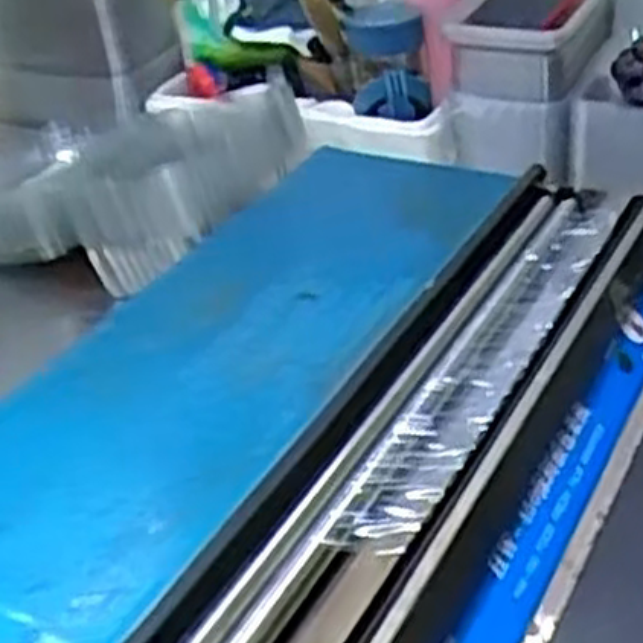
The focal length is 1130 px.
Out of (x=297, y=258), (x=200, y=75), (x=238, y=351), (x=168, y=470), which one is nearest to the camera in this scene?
(x=168, y=470)

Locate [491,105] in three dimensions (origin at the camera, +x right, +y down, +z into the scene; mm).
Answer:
(159, -202, 1038)

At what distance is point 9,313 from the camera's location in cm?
105.4

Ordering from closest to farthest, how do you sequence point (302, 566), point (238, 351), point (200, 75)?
point (302, 566)
point (238, 351)
point (200, 75)

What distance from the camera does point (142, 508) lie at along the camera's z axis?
21.37 inches

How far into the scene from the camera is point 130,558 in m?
0.515

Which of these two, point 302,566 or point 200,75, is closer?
point 302,566

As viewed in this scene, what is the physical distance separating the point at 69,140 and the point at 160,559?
774 mm

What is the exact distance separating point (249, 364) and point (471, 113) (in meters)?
0.498

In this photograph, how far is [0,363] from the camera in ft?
3.299

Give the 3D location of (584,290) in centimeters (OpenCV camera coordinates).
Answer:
(15.3, -1.8, 64.9)

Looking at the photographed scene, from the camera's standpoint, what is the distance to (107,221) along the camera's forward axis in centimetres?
101.6

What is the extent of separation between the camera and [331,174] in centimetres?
82.0

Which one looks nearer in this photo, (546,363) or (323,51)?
(546,363)

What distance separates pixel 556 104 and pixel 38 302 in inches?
20.22

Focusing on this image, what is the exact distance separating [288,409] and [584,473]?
16.5cm

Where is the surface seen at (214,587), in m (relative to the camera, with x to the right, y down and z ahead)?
(-0.045, 0.112, 0.493)

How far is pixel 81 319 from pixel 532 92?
1.525 ft

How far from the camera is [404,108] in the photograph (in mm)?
1110

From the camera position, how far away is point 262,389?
24.30 inches

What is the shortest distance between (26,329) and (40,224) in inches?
3.81

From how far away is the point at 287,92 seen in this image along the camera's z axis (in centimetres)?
108.9

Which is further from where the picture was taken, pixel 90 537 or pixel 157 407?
pixel 157 407
